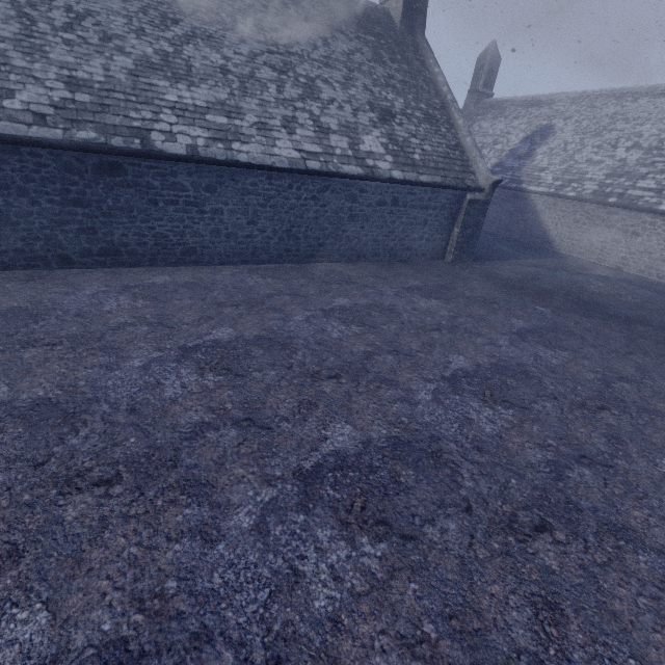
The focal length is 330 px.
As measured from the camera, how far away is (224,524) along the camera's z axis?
10.7 ft

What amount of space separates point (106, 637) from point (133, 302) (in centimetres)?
615

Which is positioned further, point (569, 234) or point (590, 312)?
point (569, 234)

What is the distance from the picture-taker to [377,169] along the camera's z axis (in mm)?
10781

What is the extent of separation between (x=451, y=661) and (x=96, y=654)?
2.61m

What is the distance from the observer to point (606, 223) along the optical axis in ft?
55.2

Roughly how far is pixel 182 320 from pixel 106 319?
136cm

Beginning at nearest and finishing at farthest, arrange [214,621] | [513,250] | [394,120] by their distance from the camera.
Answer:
[214,621], [394,120], [513,250]

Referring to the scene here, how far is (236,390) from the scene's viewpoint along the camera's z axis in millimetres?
5055

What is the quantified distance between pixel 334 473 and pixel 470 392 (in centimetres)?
303

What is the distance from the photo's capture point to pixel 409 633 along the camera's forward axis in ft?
8.79

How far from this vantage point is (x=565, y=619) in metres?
2.89

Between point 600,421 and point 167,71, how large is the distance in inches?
494

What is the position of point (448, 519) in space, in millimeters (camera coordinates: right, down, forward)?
(1254, 2018, 3598)

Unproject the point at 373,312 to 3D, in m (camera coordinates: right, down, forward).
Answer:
(1.02, -0.50, 8.27)

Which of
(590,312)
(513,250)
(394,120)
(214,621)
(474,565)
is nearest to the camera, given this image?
(214,621)

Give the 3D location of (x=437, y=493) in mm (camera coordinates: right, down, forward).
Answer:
(1228, 1869, 3871)

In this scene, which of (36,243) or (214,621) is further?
(36,243)

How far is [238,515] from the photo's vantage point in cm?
336

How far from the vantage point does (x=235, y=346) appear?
241 inches

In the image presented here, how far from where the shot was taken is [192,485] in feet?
11.8

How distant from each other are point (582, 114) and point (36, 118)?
91.9 ft

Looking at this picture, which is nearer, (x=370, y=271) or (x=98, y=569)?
(x=98, y=569)
